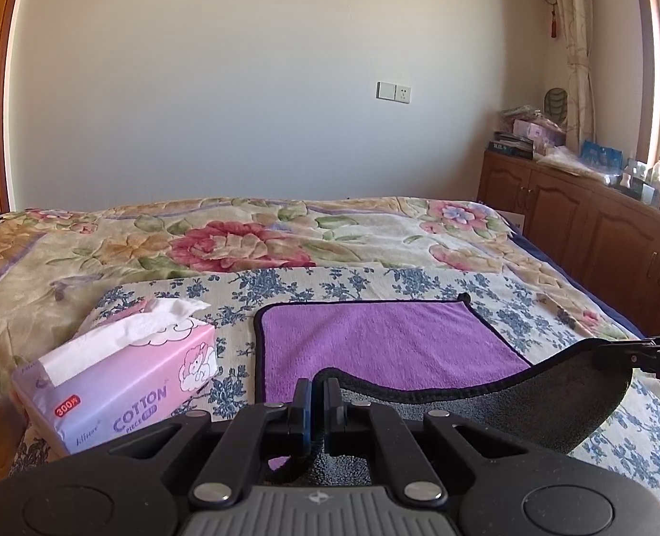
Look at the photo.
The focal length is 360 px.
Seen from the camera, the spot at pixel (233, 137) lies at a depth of 1495 millimetres.
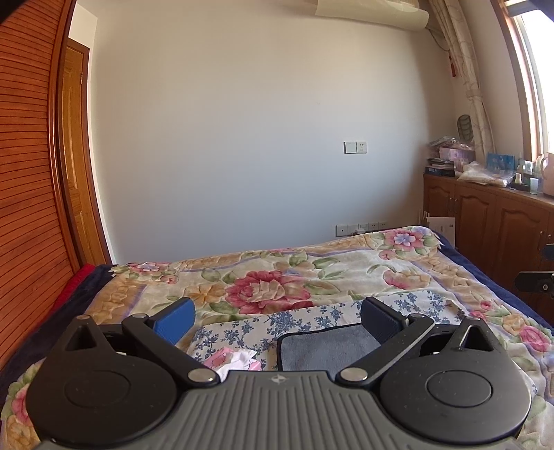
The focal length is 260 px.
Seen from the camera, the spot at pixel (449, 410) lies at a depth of 40 millimetres.
